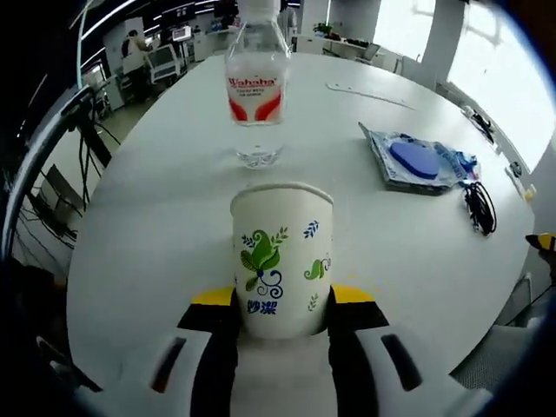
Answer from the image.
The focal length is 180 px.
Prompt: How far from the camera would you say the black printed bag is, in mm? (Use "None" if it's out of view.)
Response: None

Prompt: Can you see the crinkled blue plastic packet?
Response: yes

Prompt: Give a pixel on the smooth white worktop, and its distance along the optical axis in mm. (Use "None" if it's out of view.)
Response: (x=165, y=217), 167 millimetres

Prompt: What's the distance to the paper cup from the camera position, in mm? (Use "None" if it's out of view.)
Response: 84

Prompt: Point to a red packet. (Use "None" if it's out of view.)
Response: None

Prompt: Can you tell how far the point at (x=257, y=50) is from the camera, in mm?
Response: 99

